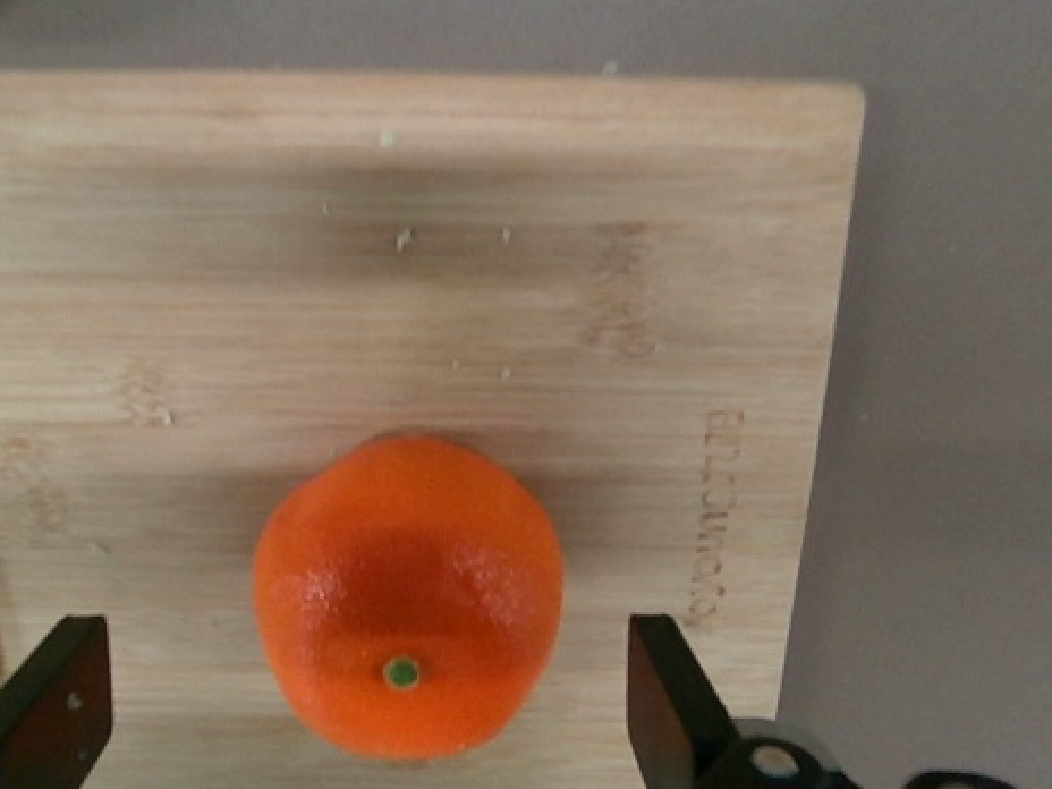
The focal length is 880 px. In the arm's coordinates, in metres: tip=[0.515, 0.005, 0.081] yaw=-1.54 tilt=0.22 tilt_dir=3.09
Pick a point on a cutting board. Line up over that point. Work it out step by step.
Cutting board: pixel (372, 295)
Going straight down, the gripper lands at: (380, 551)
Offset right in the image ~ -0.004 m
Offset up in the image ~ 0.042 m
Image right, in the arm's axes = (cos(yaw), sin(yaw)) = (cos(-1.54), sin(-1.54)) = (0.031, -1.000)
Image up, in the arm's axes = (-sin(yaw), cos(yaw)) = (1.000, 0.031)
Move = offset right * image right + offset up * image up = -0.004 * (0.031, -1.000) + 0.042 * (1.000, 0.031) = (0.042, 0.005) m
Goal = tip + move = (0.515, 0.005) + (0.042, 0.005) = (0.557, 0.010) m
Distance to move = sqrt(0.042**2 + 0.005**2) = 0.042 m
Already lined up (within 0.02 m)? 0.042 >= 0.02, so no
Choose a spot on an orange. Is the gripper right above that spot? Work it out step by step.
Orange: pixel (406, 595)
Going straight down, the gripper lands at: (380, 551)
Offset right in the image ~ 0.006 m
Offset up in the image ~ -0.008 m
Image right, in the arm's axes = (cos(yaw), sin(yaw)) = (cos(-1.54), sin(-1.54)) = (0.031, -1.000)
Image up, in the arm's axes = (-sin(yaw), cos(yaw)) = (1.000, 0.031)
Move = offset right * image right + offset up * image up = 0.006 * (0.031, -1.000) + (-0.008) * (1.000, 0.031) = (-0.008, -0.006) m
Goal = tip + move = (0.515, 0.005) + (-0.008, -0.006) = (0.507, -0.001) m
Distance to move = sqrt((-0.008)**2 + (-0.006)**2) = 0.010 m
Lined up (within 0.02 m)? 0.010 < 0.02, so yes
